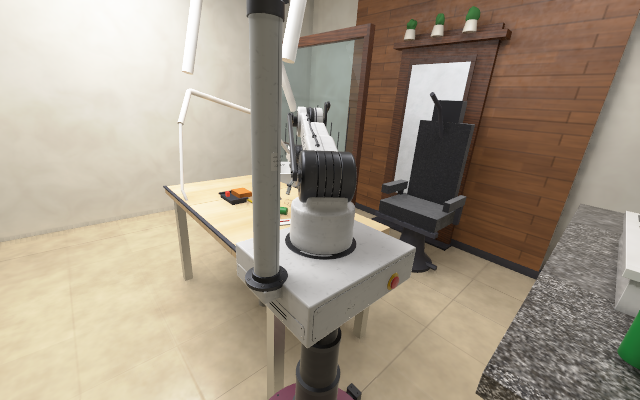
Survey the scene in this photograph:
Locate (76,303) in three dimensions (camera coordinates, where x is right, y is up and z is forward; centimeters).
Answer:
(-170.6, -72.5, 190.2)

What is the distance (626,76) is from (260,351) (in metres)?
3.202

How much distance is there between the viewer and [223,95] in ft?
11.712

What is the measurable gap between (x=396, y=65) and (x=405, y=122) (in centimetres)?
68.8

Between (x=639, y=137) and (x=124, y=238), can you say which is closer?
(x=639, y=137)

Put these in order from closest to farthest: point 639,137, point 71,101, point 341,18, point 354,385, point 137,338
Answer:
point 354,385 → point 137,338 → point 639,137 → point 71,101 → point 341,18

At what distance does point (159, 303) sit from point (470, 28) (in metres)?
3.377

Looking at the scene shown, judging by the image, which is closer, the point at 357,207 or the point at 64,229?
the point at 64,229

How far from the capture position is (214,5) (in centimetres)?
320.6

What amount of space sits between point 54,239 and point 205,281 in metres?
1.771

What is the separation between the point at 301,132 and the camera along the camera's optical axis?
0.978 meters

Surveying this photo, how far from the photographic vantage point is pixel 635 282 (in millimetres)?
809

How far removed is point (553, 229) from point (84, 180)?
180.03 inches

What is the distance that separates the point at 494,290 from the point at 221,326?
2227 millimetres

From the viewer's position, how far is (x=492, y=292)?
7.597 feet

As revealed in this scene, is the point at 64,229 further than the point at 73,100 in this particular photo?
Yes

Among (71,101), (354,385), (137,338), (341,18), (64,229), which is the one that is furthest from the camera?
(341,18)

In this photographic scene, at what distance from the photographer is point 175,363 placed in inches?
59.99

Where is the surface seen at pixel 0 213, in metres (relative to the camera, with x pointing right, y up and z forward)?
(-2.965, -0.125, 2.520)

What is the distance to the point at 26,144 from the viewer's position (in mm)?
2506

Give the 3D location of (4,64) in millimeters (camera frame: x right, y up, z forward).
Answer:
(-2661, 1143, 2290)

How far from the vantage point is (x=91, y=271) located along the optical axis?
224.6 cm

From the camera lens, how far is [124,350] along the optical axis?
158.0 centimetres
